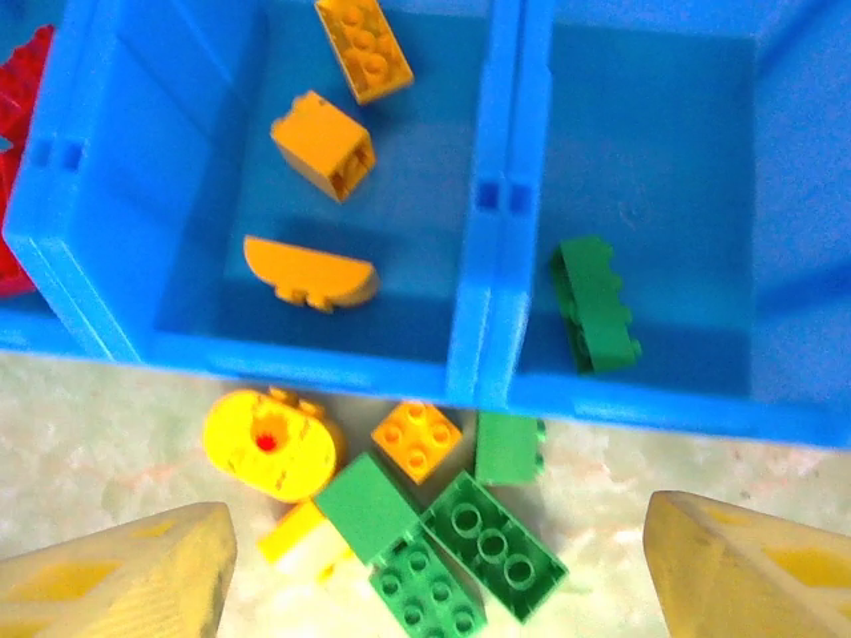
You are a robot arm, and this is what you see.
Input: If tape were laid horizontally from the left edge of the picture, which would it reach only using more tape, the single green brick at (595, 303) or the small orange brick at (415, 439)?
Output: the single green brick
Input: To slide the small orange brick at (415, 439) away from the single green brick at (595, 303), which way should I push it, right or left, from the camera's view?
Output: left
